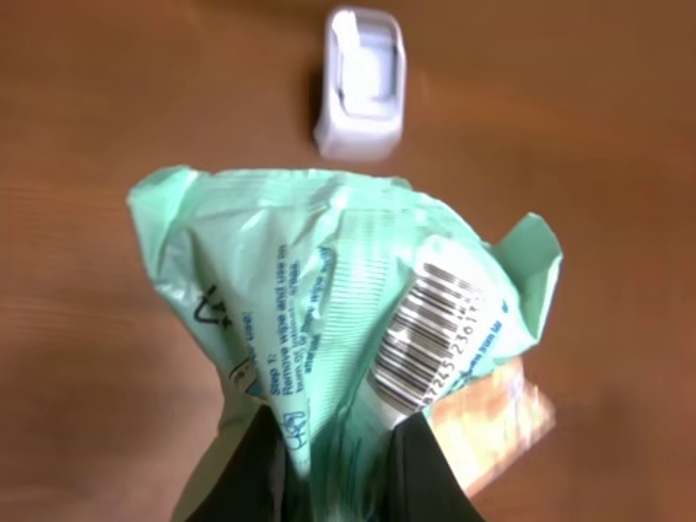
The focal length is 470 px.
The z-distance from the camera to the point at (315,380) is 7.7 centimetres.
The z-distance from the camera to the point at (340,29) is 49.2 centimetres.
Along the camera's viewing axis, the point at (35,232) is 42.8 centimetres out.
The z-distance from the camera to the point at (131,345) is 44.2 centimetres.
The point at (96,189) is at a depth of 45.6 centimetres.
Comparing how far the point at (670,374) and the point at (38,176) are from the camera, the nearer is the point at (38,176).
